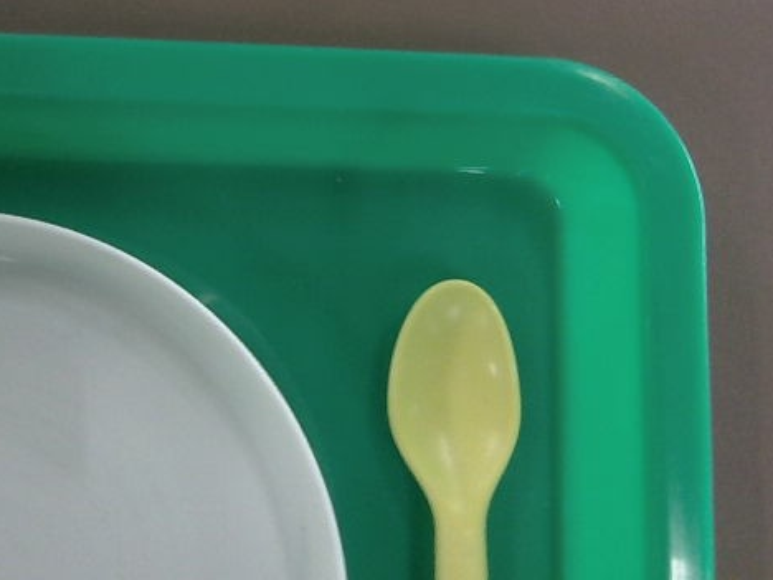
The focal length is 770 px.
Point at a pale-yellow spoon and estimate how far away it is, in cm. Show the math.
Location: (455, 407)
Edge pixels: (392, 429), (517, 429)
Size in the image = 517 - 392 = 125 px
Real size ≈ 3.3 cm
Depth = focal length × real size / size in the image = 770 × 3.3 / 125 = 20.3 cm
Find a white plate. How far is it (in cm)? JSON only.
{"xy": [109, 438], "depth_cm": 19.8}
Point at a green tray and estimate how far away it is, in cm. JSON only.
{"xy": [304, 184], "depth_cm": 21.1}
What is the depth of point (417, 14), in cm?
21.9
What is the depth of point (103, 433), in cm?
19.8
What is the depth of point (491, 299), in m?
0.207
